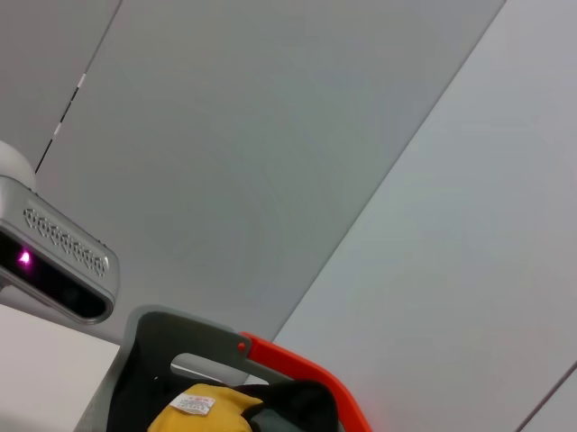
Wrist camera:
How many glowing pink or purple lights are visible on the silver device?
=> One light.
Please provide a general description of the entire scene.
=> The view is tilted, with plain grey and white panels filling most of the background. A silver device with a dark glossy front and rows of vents is at the left edge. At the bottom, a grey container with an open handle and a red-orange part at its side holds yellow and black items that appear to be fabric.
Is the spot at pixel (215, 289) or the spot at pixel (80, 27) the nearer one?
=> Weighing the spot at pixel (215, 289) against the spot at pixel (80, 27) for camera distance, the nearer is the spot at pixel (80, 27).
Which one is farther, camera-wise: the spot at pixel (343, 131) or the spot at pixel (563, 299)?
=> Between the spot at pixel (343, 131) and the spot at pixel (563, 299), the object deeper in the scene is the spot at pixel (343, 131).
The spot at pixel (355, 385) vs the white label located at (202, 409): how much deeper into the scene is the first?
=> The camera's distance to the spot at pixel (355, 385) is greater than its distance to the white label located at (202, 409) by 16.3 centimeters.
